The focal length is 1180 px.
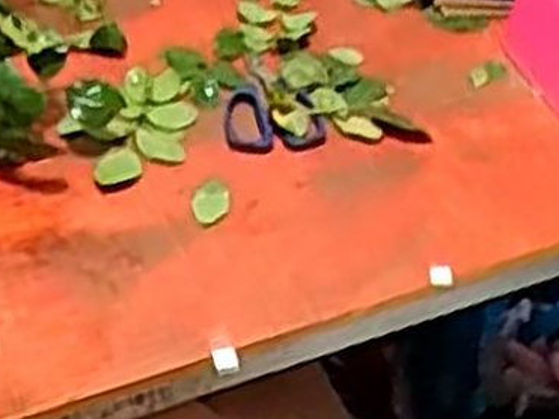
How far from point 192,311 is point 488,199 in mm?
251

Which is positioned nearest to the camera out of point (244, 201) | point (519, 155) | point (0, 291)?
point (0, 291)

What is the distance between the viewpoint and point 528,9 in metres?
1.044

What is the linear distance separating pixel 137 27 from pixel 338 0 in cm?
20.0

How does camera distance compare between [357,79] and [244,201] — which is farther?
[357,79]

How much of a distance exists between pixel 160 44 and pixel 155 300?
0.284m

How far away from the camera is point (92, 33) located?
98.4 cm

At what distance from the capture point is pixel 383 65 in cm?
102.4

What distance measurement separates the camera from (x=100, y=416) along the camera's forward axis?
2.531 feet

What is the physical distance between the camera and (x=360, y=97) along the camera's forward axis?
0.979m

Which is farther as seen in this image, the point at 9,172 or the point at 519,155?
the point at 519,155

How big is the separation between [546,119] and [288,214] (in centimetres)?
26.9

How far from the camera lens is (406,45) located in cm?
105.4

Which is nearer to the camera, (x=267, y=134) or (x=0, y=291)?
(x=0, y=291)

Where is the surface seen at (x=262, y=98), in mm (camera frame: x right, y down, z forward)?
(-14, -90, 959)

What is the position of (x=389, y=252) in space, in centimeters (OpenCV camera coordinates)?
(8.0, 3.1, 85.8)

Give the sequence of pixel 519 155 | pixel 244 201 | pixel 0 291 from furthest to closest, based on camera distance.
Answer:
pixel 519 155 > pixel 244 201 > pixel 0 291

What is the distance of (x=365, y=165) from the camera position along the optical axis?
925 mm

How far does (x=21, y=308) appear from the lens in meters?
0.801

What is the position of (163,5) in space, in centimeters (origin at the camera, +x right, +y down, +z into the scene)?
(-10.3, -18.2, 104.7)

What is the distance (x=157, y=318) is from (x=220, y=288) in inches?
2.18

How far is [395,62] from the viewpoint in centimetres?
103.0

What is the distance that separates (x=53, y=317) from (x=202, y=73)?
0.277 m
